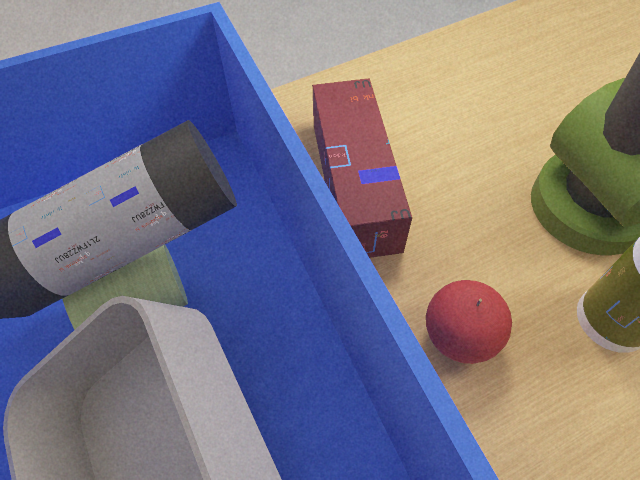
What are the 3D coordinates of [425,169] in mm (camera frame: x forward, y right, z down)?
(606, 128, -85)

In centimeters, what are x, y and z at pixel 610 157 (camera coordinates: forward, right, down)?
(46.2, 26.8, -7.6)

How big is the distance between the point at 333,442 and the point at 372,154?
286 millimetres

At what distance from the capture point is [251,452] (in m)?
0.339

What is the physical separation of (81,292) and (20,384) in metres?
0.083

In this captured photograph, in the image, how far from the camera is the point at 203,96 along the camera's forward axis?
1.887 feet

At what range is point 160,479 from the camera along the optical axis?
0.389m

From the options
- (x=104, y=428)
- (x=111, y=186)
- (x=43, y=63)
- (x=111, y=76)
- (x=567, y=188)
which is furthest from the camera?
(x=567, y=188)

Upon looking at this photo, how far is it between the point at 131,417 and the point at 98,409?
0.136 feet

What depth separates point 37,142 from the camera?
532 mm

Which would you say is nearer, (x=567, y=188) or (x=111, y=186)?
(x=111, y=186)

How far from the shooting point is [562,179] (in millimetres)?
551

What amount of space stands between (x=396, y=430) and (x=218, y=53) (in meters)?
0.417

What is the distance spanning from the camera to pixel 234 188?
1.938 ft

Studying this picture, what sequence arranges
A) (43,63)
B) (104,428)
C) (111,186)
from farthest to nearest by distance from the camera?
1. (43,63)
2. (104,428)
3. (111,186)

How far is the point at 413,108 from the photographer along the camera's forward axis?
2.172 feet

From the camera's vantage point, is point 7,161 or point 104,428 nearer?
point 104,428

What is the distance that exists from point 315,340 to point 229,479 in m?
0.196

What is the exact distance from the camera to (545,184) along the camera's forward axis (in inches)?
21.54

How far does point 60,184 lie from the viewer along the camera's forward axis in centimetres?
58.8

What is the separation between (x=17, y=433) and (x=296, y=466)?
0.224 metres

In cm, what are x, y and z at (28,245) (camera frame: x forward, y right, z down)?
(35.7, -20.8, 0.4)
